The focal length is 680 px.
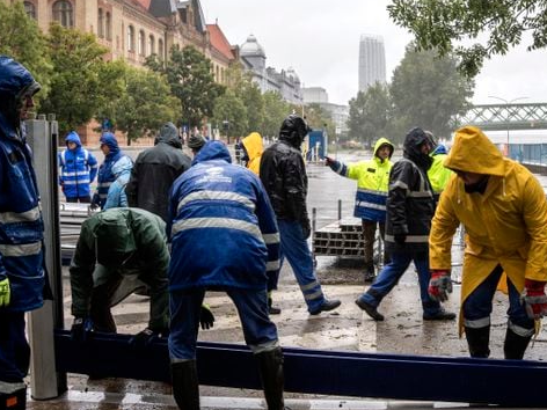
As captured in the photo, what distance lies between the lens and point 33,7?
52.9 meters

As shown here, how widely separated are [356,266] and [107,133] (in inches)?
162

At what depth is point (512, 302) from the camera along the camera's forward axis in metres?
4.24

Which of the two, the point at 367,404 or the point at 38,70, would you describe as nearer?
the point at 367,404

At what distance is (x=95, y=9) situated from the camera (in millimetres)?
53410

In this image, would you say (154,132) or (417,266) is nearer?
(417,266)

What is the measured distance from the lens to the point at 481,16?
6343mm

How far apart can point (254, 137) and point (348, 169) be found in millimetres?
1310

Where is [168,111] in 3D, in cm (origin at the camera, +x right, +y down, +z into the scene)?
(-642, -577, 4244)

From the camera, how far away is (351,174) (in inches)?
333

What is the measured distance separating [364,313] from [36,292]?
12.6 ft

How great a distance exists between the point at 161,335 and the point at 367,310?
2502 mm

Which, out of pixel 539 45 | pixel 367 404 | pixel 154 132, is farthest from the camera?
pixel 154 132

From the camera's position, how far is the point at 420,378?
402 cm

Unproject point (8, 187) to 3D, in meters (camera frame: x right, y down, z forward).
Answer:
(-1.38, -0.10, 3.69)

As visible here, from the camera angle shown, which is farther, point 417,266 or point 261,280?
point 417,266

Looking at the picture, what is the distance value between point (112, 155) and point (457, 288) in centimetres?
499

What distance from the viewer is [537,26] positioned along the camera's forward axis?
6.45 metres

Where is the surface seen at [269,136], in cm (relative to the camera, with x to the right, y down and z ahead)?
(-41, -802, 7879)

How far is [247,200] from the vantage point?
382 centimetres

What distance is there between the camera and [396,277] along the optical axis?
255 inches

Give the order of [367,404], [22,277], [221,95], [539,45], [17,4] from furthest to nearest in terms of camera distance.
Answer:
[221,95] > [17,4] > [539,45] > [367,404] > [22,277]

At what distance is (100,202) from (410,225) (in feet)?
17.7
